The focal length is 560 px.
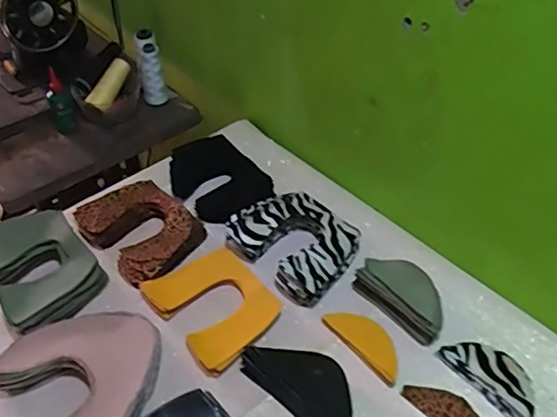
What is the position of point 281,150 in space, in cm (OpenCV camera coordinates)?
(0.4, -10.1, 99.1)

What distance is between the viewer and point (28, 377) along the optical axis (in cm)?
61.0

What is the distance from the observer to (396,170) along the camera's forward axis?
78.5 centimetres

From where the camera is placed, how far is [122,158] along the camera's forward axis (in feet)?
3.225

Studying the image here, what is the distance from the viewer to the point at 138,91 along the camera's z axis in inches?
40.44

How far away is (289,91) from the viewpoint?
931 mm

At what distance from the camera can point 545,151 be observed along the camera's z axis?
63.5 cm

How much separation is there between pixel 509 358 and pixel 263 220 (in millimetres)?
339

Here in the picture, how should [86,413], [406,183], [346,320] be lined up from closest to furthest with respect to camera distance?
1. [86,413]
2. [346,320]
3. [406,183]

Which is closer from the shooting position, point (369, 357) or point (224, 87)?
point (369, 357)

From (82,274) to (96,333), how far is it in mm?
91

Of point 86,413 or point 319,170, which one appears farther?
point 319,170

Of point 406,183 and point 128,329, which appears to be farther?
point 406,183

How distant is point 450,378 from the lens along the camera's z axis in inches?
25.88

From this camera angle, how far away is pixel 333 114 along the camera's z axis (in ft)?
2.876

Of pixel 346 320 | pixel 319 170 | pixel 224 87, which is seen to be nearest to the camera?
pixel 346 320

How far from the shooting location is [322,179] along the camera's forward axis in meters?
0.937

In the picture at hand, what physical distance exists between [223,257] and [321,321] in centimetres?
15.4

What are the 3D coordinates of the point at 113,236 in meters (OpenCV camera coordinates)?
(-0.239, 0.041, 0.793)

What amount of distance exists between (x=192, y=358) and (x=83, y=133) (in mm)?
509

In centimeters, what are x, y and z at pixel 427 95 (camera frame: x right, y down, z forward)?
(17.5, -13.4, 68.6)

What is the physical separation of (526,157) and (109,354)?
0.515 m

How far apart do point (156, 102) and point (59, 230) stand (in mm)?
417
